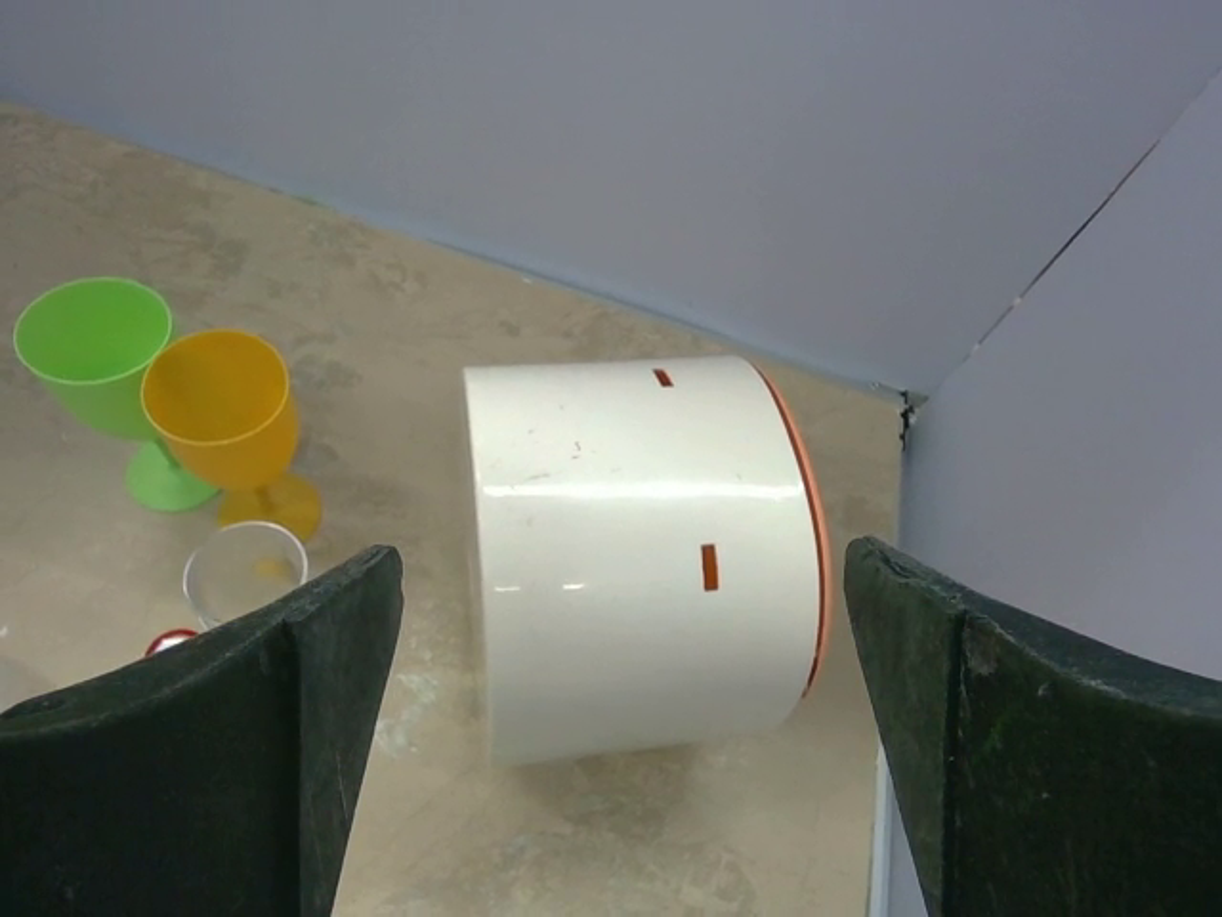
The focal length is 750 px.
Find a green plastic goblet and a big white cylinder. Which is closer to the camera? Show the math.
Green plastic goblet: pixel (90, 335), depth ≈ 48.0 cm
Big white cylinder: pixel (652, 568), depth ≈ 35.4 cm
Depths: 35.4 < 48.0
Closer to the camera: big white cylinder
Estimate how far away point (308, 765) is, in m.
0.10
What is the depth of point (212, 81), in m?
0.70
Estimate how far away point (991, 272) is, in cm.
67.5
